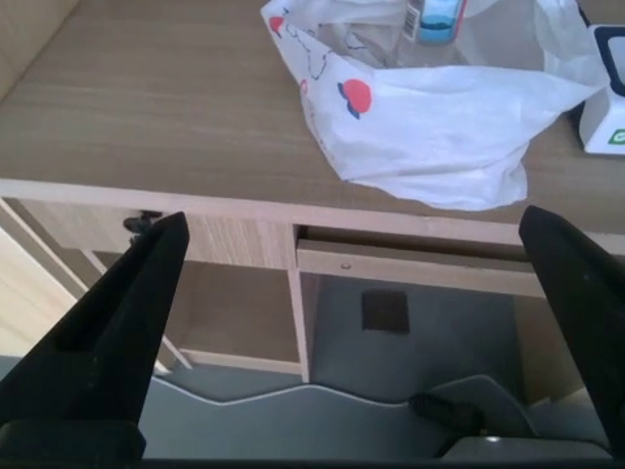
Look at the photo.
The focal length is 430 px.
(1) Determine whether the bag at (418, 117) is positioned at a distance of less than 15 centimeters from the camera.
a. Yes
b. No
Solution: b. No
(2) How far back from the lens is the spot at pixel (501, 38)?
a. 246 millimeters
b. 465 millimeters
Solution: b. 465 millimeters
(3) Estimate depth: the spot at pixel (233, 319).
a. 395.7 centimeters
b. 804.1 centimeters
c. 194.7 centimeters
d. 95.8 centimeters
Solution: d. 95.8 centimeters
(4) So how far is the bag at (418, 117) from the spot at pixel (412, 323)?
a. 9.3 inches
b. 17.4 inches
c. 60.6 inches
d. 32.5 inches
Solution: d. 32.5 inches
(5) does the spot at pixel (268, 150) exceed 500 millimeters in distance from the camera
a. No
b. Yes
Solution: a. No
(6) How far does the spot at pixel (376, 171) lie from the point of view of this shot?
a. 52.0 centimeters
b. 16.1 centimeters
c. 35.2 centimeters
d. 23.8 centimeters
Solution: c. 35.2 centimeters
